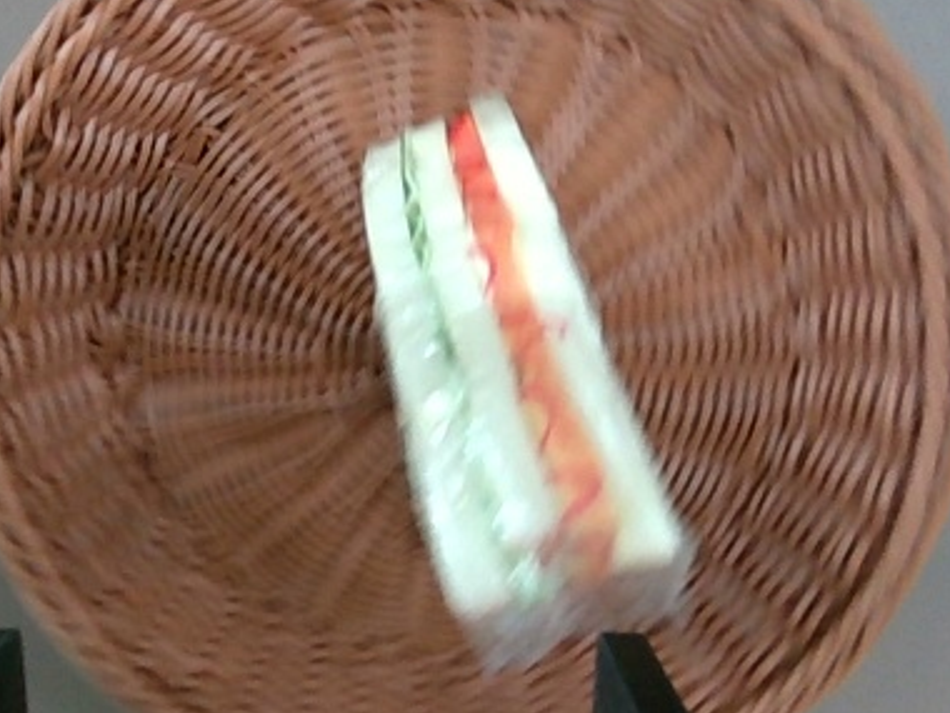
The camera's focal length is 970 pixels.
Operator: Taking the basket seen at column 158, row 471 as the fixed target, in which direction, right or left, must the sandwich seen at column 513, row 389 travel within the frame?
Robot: left
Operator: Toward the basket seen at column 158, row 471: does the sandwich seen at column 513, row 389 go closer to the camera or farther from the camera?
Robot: farther
